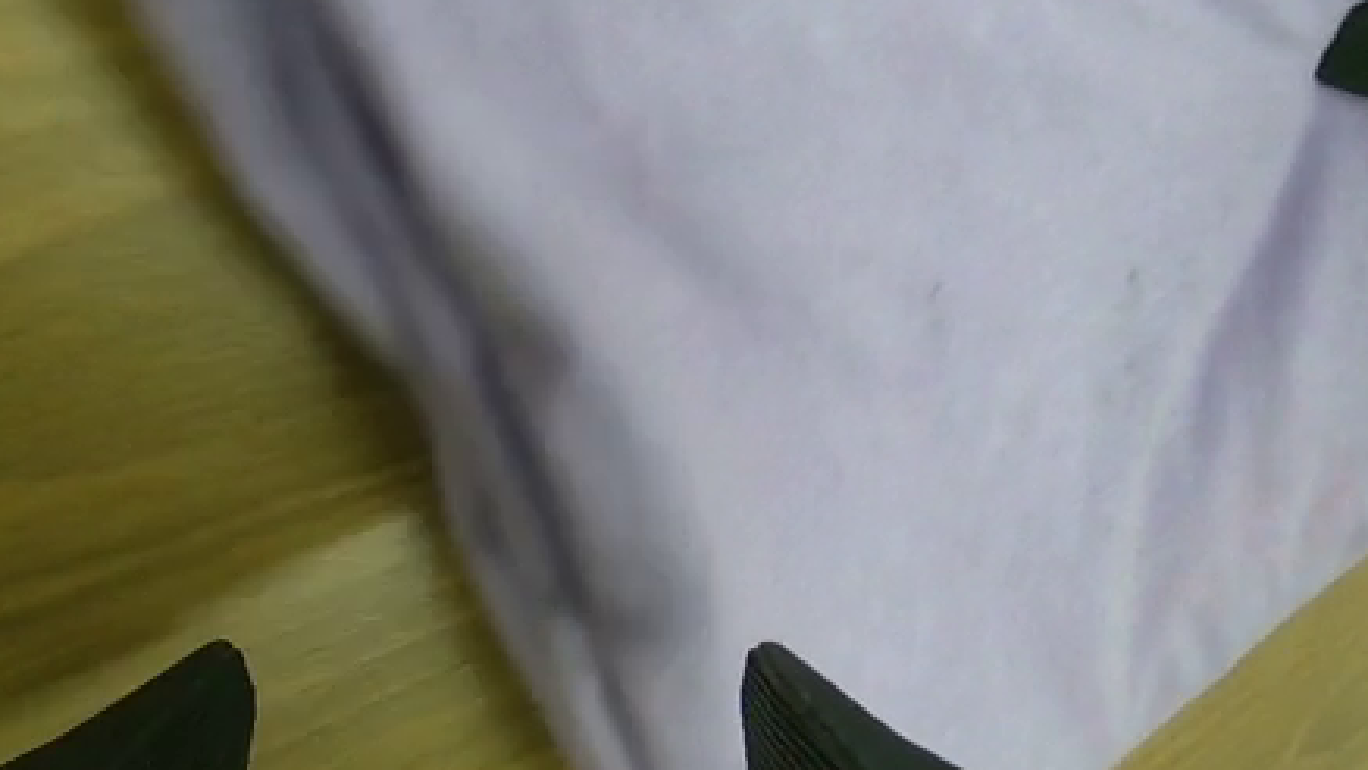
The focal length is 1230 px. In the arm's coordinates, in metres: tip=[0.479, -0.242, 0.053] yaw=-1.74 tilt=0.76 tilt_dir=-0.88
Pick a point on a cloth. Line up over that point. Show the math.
Cloth: pixel (862, 233)
Going straight down, the gripper lands at: (381, 585)
Offset right in the image: about 0.068 m
Offset up in the image: about 0.047 m
Image right, in the arm's axes = (cos(yaw), sin(yaw)) = (cos(-1.74), sin(-1.74)) = (-0.168, -0.986)
Image up, in the arm's axes = (-sin(yaw), cos(yaw)) = (0.986, -0.168)
Move = offset right * image right + offset up * image up = 0.068 * (-0.168, -0.986) + 0.047 * (0.986, -0.168) = (0.035, -0.075) m
Goal = tip + move = (0.479, -0.242) + (0.035, -0.075) = (0.514, -0.317) m
Distance to move = sqrt(0.035^2 + (-0.075)^2) = 0.083 m
Lined up already (within 0.02 m)? 0.083 >= 0.02, so no
